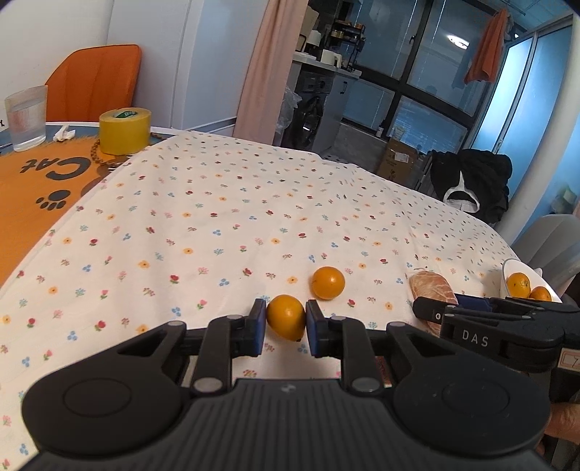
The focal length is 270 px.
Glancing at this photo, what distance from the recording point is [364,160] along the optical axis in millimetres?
2615

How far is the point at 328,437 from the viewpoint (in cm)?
4.3

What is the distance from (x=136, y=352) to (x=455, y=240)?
425 mm

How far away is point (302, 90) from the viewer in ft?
4.65

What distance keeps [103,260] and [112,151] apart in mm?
215

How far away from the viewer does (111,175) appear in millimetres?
247

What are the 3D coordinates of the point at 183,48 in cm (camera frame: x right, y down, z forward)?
(-32.1, -59.6, 62.5)

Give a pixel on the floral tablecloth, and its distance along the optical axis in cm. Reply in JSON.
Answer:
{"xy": [232, 203], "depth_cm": 27.6}

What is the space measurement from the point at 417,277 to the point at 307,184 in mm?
186

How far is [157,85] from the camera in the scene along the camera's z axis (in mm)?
713

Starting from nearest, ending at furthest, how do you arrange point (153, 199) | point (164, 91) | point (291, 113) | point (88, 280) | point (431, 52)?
point (88, 280) → point (153, 199) → point (164, 91) → point (291, 113) → point (431, 52)

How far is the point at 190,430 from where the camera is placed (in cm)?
4.3

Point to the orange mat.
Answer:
(33, 192)

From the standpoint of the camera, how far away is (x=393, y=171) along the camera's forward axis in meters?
2.27

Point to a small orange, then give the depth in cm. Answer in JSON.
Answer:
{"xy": [286, 316], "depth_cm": 14.2}

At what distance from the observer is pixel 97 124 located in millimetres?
370

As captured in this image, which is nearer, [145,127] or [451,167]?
[145,127]

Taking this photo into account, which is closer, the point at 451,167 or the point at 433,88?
the point at 451,167

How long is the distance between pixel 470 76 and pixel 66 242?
2.44 meters

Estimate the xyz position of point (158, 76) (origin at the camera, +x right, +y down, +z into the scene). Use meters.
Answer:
(-0.425, -0.550, 0.694)
